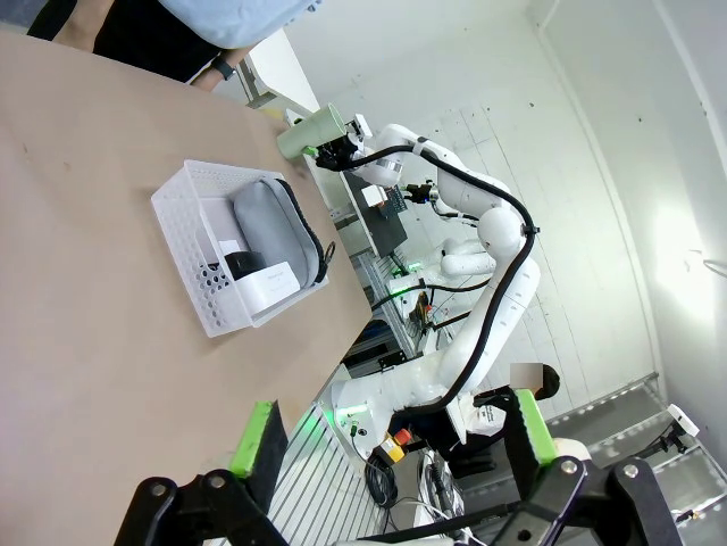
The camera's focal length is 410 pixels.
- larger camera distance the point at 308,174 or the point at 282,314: the point at 308,174
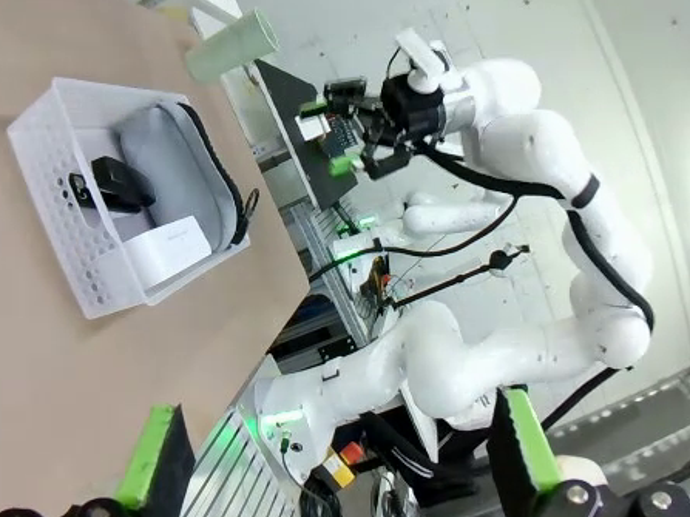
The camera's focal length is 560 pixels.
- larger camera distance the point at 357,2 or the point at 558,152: the point at 357,2
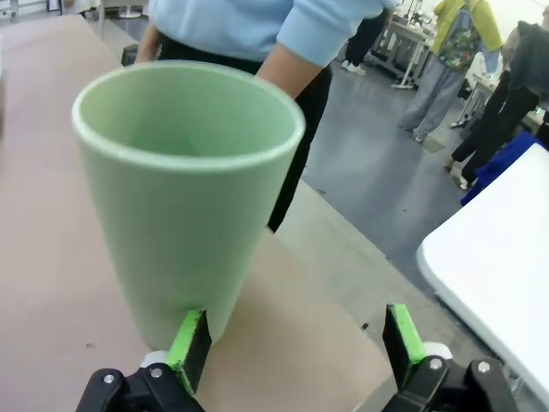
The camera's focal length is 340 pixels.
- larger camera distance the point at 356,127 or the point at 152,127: the point at 356,127
